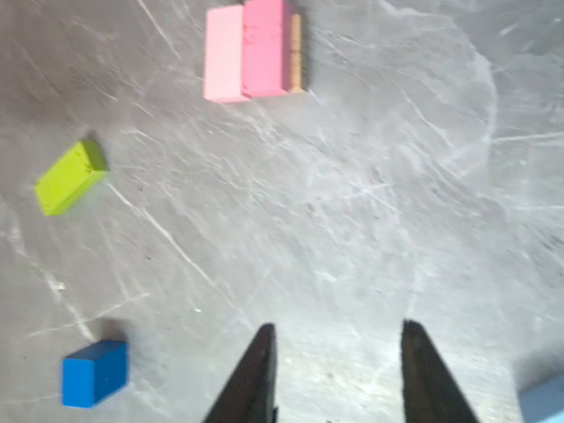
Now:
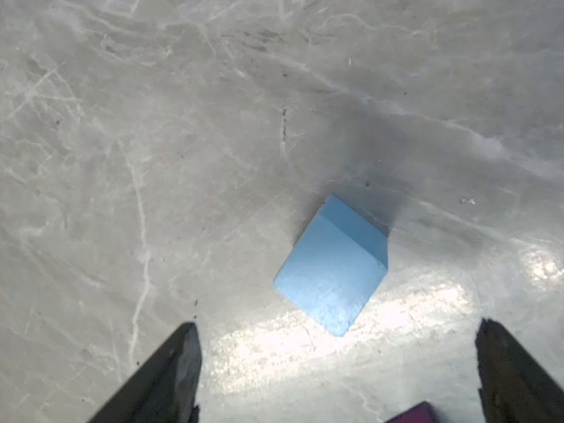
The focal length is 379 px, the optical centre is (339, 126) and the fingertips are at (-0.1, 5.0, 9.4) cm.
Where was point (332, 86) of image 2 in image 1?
out of view
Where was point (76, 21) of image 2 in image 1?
[418, 161]
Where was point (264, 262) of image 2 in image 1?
[491, 392]
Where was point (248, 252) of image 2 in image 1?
[481, 378]
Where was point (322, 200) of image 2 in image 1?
[555, 375]
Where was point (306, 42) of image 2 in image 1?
out of view
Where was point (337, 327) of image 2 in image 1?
out of view
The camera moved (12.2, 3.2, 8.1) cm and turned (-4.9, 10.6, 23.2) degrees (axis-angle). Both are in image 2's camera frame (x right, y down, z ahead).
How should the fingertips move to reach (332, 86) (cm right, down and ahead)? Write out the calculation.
Match in image 1: out of view, so can't triangulate
Estimated depth ≈ 15.4 cm
Right of the camera = (x − centre x) × depth / focal length = (332 − 339) × 15.4 / 379 = -0.3 cm
Down from the camera = (y − centre y) × depth / focal length = (86 − 126) × 15.4 / 379 = -1.6 cm
From the fingertips = (right, down, depth) − fingertips = (-0.3, -1.6, 15.4) − (-0.1, 5.0, 9.4) = (-0.2, -6.6, 6.0) cm
Between the fingers? no
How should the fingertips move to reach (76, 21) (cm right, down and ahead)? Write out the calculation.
Match in image 1: (418, 161)
Lens distortion: small
With the camera's turn undone = (418, 161) rotated by (4.9, -10.6, -23.2) degrees = (349, 110)
Shift in x = 349 − 76 = 273 px
Pixels from centre = 349 − 339 = 10 px
Depth = (focal length × move right − pixels from centre × move ahead) / shift = (379 × 12.2 − 10 × 8.1) / 273 = (4623.8 − 81) / 273 = 4542.8 / 273 = 16.6 cm
Right of the camera ≈ -11.5 cm
Down from the camera ≈ -4.3 cm
From the fingertips = (right, down, depth) − fingertips = (-11.5, -4.3, 16.6) − (-0.1, 5.0, 9.4) = (-11.4, -9.3, 7.2) cm
Between the fingers? no
